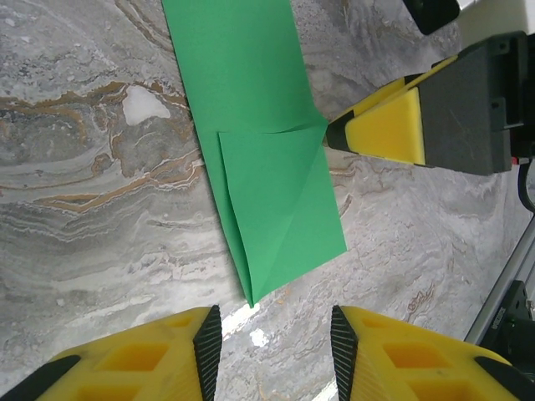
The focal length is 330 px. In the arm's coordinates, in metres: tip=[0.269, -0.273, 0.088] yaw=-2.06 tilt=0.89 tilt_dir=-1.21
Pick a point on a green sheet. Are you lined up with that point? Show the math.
Green sheet: pixel (261, 127)
Where the gripper would land, going straight down: (172, 299)
Error right in the picture ≈ 0.048 m
Error up in the picture ≈ 0.095 m
Picture right, in the arm's axes = (cos(yaw), sin(yaw)) = (cos(-2.06), sin(-2.06)) = (-0.470, -0.883)
Picture up, in the arm's axes = (-sin(yaw), cos(yaw)) = (0.883, -0.470)
Move = error right × picture right + error up × picture up = 0.048 × (-0.470, -0.883) + 0.095 × (0.883, -0.470) = (0.061, -0.087) m
New position = tip + move = (0.269, -0.273) + (0.061, -0.087) = (0.330, -0.360) m
Length of the move = √(0.061² + (-0.087)²) = 0.106 m
Lined up (within 0.02 m)? 0.106 ≥ 0.02, so no
